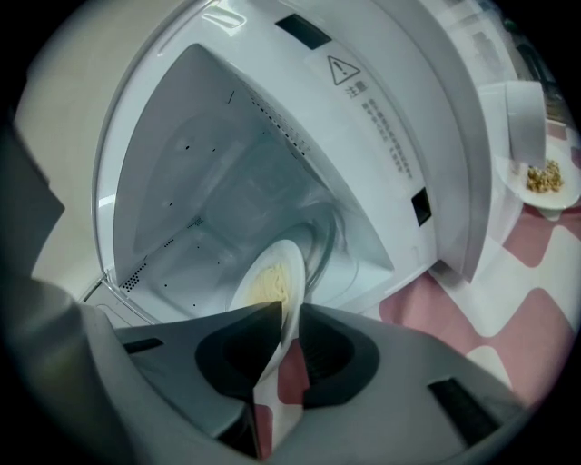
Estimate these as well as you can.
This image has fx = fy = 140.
the depth at the point at column 236, row 248? Answer: 363 mm
Distance from the point at column 173, row 263 to the point at column 183, row 293? Answer: 62 mm
Is the separation between the point at column 230, row 274 and the camera under 200 mm? Answer: No
Estimate the camera's range to the point at column 250, row 168. Answer: 278 mm
